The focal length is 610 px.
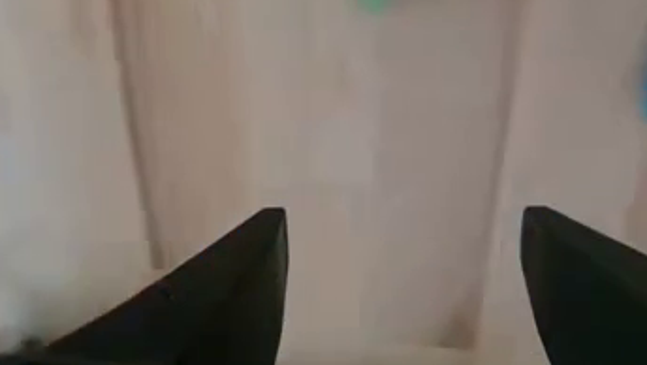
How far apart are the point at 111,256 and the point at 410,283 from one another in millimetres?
125

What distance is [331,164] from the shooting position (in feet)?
0.730

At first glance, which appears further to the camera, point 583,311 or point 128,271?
point 128,271

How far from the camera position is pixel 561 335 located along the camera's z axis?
92 mm

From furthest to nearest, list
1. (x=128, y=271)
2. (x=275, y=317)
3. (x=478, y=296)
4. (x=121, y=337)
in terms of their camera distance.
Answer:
(x=128, y=271) → (x=478, y=296) → (x=275, y=317) → (x=121, y=337)

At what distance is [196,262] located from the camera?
0.084 metres

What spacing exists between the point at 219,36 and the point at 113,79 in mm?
45

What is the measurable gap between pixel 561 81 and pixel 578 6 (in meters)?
0.025

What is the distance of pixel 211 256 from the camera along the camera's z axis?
8.5cm

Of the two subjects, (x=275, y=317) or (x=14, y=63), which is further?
(x=14, y=63)

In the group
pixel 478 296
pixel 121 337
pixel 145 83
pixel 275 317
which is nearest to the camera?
pixel 121 337

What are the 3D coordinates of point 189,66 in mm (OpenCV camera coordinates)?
(-47, -41, 212)

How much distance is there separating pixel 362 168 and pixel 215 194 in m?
0.059

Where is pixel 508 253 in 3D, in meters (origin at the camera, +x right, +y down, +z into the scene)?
(0.070, 0.026, 0.230)

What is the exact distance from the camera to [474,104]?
201mm

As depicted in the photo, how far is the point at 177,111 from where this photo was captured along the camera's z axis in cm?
22.2

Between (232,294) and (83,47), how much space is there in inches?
6.71

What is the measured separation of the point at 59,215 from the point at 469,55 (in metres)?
0.176

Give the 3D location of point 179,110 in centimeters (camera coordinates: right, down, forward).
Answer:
(-5.2, -2.6, 22.1)

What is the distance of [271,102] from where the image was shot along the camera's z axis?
0.701 feet

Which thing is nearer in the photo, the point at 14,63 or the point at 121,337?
the point at 121,337

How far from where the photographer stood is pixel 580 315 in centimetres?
8.5

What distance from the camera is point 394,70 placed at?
20.0 cm
